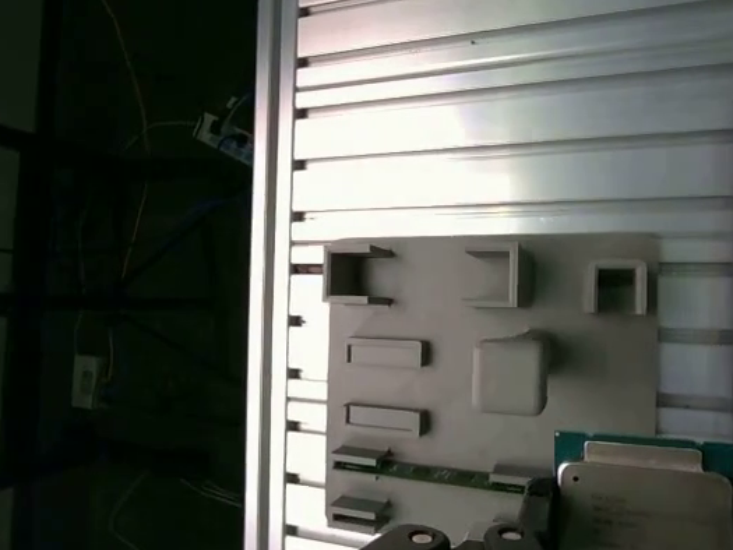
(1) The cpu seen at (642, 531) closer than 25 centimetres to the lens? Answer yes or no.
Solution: yes
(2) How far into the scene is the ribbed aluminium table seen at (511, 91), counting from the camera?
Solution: The z-distance from the camera to the ribbed aluminium table seen at (511, 91) is 31.7 centimetres.
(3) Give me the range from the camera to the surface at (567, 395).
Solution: Seen from the camera, the surface at (567, 395) lies at a depth of 28.5 centimetres.
